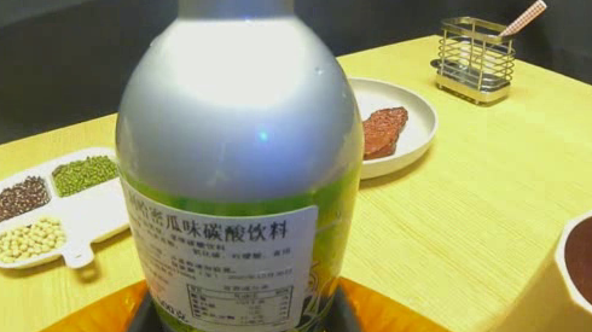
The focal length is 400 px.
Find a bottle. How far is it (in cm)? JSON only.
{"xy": [238, 111], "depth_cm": 7.8}
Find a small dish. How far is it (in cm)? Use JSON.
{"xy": [377, 93], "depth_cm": 44.1}
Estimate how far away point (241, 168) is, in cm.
7.8
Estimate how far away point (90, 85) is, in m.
0.538
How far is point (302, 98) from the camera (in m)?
0.082
